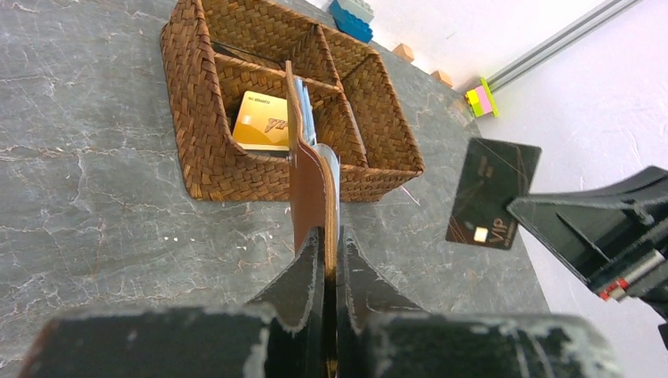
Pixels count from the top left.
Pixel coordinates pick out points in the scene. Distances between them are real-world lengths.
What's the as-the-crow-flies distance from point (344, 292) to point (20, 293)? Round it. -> 0.24 meters
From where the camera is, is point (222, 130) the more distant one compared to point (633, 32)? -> no
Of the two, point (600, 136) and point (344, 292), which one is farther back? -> point (600, 136)
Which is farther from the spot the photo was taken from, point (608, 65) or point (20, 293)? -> point (608, 65)
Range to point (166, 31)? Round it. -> 0.36 meters
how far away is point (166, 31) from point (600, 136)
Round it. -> 0.78 meters
